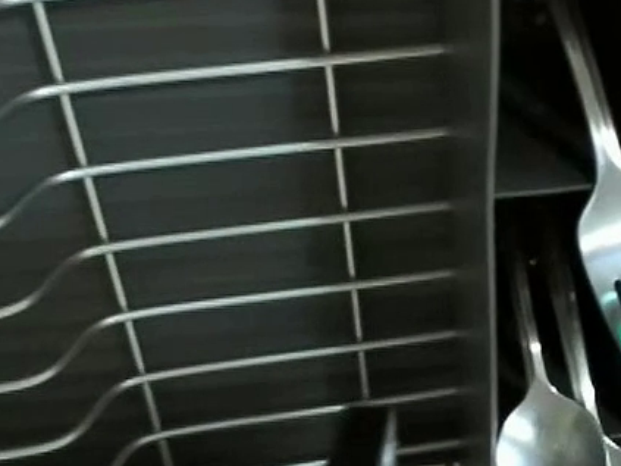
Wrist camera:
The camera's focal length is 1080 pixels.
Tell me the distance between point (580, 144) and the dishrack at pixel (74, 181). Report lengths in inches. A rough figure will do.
Measured point to point, point (580, 144) and the dishrack at pixel (74, 181) are 7 in apart.
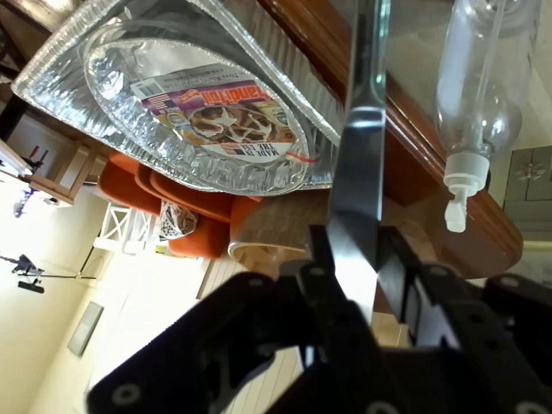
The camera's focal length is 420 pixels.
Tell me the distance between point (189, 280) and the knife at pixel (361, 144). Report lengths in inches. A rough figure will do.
Measured point to point, point (189, 280) and the knife at pixel (361, 144) are 110 in apart.
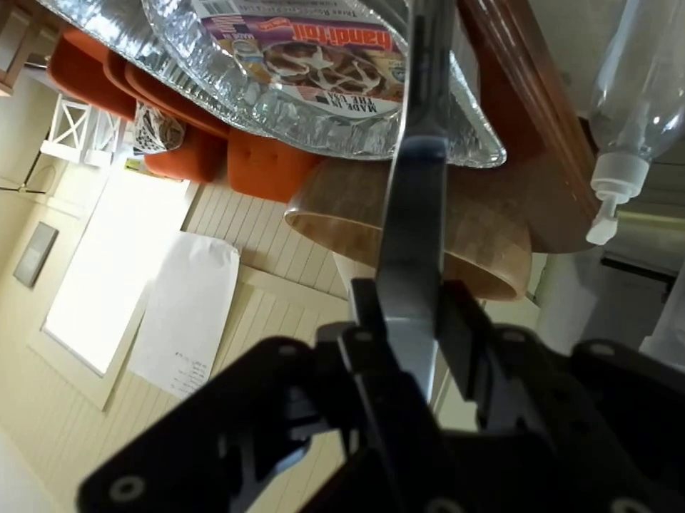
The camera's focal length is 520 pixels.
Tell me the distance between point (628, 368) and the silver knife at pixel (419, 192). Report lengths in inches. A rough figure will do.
Measured point to point, point (628, 368) and the silver knife at pixel (419, 192) are 3 in apart.
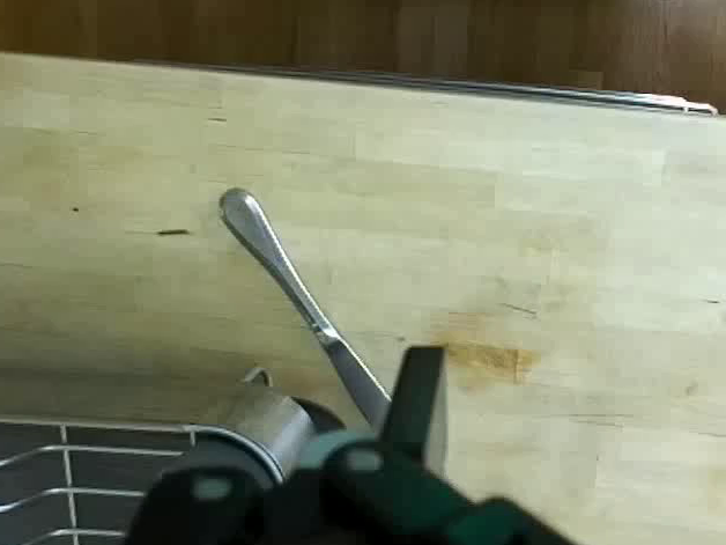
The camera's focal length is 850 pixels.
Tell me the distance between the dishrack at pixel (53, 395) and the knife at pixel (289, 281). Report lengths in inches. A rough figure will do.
Measured point to point, the dishrack at pixel (53, 395) and the knife at pixel (289, 281) are 6 in apart.
